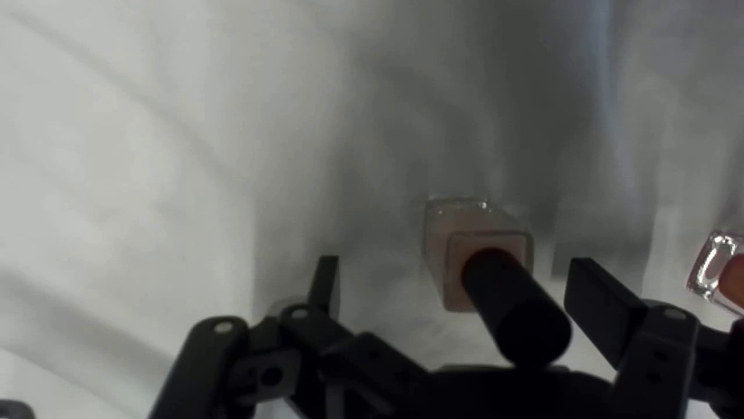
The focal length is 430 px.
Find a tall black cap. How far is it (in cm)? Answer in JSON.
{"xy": [517, 309], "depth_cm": 9.3}
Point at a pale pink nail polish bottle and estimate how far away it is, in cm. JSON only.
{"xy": [459, 251], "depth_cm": 12.5}
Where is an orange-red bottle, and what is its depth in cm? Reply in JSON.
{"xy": [715, 268], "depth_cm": 16.9}
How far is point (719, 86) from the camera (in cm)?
15.5
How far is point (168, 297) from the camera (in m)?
0.17
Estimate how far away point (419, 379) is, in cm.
8.4
